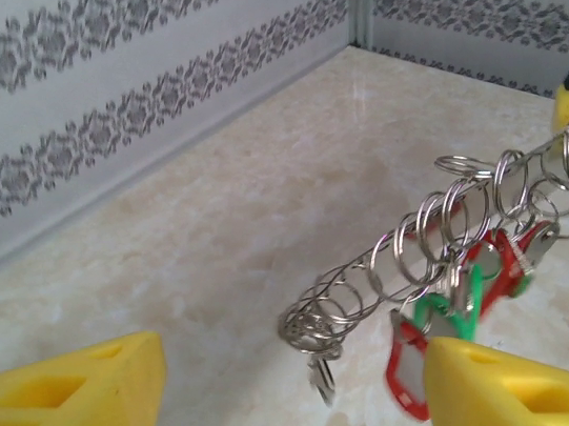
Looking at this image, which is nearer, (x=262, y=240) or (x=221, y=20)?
(x=262, y=240)

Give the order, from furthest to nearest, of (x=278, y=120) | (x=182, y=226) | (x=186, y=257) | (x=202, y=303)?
(x=278, y=120) > (x=182, y=226) > (x=186, y=257) > (x=202, y=303)

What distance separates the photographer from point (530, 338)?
14.48 inches

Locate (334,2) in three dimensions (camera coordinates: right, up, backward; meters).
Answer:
(0.100, 0.416, -0.804)

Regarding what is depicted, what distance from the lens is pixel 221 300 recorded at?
440 mm

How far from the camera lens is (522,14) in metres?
0.652

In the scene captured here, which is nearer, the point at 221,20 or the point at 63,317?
the point at 63,317

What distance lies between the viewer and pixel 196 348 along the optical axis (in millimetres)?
405

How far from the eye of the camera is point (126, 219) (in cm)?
54.8

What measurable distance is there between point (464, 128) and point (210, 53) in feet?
1.328

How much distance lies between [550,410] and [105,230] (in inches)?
21.36

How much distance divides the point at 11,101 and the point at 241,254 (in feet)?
1.060

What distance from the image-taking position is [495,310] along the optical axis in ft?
1.282

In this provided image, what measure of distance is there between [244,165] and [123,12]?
0.833 feet

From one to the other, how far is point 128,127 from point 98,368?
0.583 meters

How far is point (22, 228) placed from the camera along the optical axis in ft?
1.801

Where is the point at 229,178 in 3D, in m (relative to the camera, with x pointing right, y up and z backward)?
(-0.076, 0.049, -0.581)

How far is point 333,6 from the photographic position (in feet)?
2.645

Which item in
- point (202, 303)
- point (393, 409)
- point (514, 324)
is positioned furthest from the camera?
point (202, 303)

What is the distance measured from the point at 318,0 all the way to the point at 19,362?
0.731m

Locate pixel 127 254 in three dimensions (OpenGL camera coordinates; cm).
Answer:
(-18.9, -4.9, -50.4)

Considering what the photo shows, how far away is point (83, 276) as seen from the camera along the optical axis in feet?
1.600

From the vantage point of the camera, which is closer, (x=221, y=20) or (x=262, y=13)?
(x=221, y=20)
